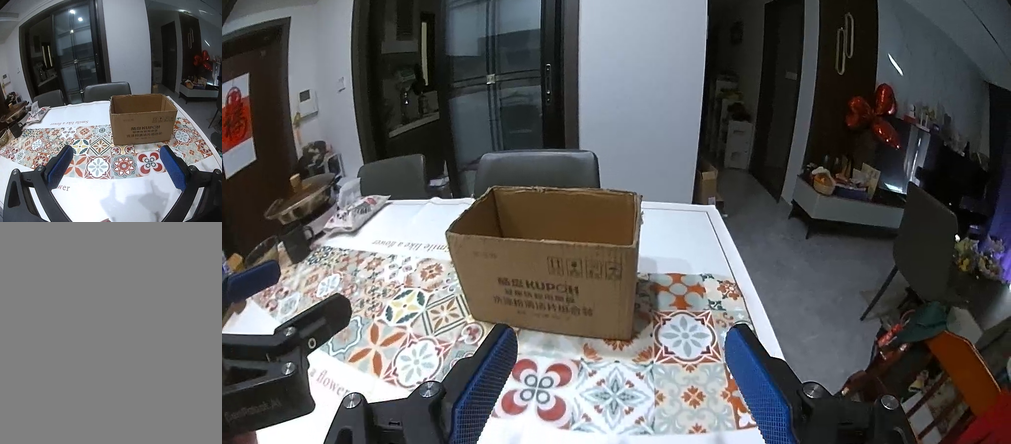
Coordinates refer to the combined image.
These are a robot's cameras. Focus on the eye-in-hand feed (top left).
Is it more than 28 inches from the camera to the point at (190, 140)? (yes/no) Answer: no
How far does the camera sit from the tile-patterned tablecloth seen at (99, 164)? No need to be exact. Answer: 13 inches
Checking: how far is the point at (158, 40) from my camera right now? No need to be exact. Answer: 107 inches
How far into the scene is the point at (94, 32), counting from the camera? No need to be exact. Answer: 46 inches
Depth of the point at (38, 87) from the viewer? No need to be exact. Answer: 69 inches
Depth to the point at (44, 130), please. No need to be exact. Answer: 22 inches
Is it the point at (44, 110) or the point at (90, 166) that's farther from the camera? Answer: the point at (44, 110)
